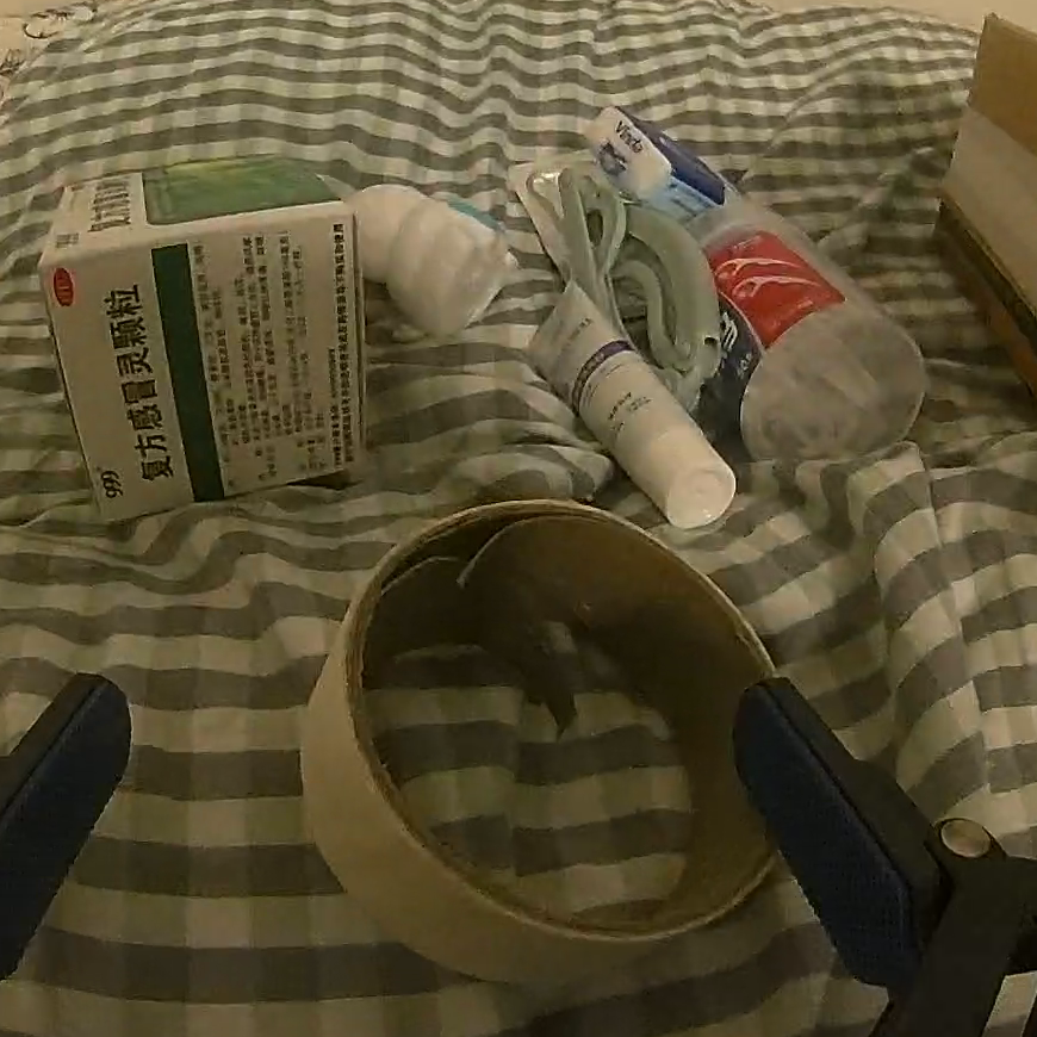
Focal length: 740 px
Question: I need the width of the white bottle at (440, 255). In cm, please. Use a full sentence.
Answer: The true width of the white bottle at (440, 255) is 3.6 centimeters.

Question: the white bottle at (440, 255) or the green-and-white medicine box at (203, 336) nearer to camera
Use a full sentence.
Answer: Between the green-and-white medicine box at (203, 336) and the white bottle at (440, 255), the nearer to the camera turns out to be the green-and-white medicine box.

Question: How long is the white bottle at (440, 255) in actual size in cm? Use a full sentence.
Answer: The length of the white bottle at (440, 255) is about 6.3 centimeters.

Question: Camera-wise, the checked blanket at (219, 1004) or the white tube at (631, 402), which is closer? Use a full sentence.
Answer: In the comparison between the checked blanket at (219, 1004) and the white tube at (631, 402), the closer to the camera is the checked blanket.

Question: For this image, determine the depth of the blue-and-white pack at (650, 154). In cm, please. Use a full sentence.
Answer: Along the camera's viewing axis, the blue-and-white pack at (650, 154) is 22.8 centimeters out.

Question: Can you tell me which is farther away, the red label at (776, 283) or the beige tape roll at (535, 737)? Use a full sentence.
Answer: Looking at the red label at (776, 283) and the beige tape roll at (535, 737), the one further back is the red label.

